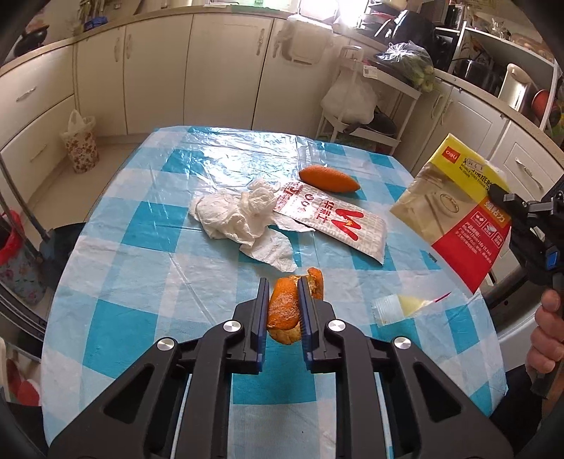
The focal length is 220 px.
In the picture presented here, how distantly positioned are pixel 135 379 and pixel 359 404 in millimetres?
65

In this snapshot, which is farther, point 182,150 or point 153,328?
point 182,150

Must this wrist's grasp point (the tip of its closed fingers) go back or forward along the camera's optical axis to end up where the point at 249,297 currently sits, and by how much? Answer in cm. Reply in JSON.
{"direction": "forward", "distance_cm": 2.9}

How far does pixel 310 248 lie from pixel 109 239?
0.194 meters

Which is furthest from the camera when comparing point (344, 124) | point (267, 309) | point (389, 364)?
point (344, 124)

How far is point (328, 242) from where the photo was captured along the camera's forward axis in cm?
21.6

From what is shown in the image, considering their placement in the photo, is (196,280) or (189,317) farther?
(196,280)

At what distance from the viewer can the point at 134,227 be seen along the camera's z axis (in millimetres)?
173

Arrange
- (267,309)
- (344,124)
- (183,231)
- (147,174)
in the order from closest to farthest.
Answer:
1. (267,309)
2. (183,231)
3. (147,174)
4. (344,124)

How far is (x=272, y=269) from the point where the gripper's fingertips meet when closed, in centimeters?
5.1

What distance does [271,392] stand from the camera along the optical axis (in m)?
0.113

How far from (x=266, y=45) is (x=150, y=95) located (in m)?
0.627

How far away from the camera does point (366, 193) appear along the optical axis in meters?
0.297

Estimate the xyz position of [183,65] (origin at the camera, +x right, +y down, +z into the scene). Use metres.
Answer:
(-0.458, -0.779, 0.735)

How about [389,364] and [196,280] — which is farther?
[196,280]

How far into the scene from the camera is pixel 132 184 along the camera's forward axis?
208 mm

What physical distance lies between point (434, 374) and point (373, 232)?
0.203 meters

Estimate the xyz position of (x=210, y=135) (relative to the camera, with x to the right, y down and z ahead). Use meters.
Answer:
(-0.113, -0.151, 0.314)

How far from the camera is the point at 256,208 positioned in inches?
7.77

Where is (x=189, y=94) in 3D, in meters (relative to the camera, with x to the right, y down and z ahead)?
(-0.451, -0.668, 0.858)

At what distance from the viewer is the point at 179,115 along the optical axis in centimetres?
94.0

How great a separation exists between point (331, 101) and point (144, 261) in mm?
923

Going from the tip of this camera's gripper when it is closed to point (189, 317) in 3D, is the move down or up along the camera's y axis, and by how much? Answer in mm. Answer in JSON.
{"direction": "down", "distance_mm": 28}

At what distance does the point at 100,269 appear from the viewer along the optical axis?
135mm

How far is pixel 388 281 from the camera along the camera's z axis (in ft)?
0.647

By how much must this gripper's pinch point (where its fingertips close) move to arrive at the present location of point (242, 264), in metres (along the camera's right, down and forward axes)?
(-0.032, -0.005, 0.048)

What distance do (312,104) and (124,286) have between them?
1091mm
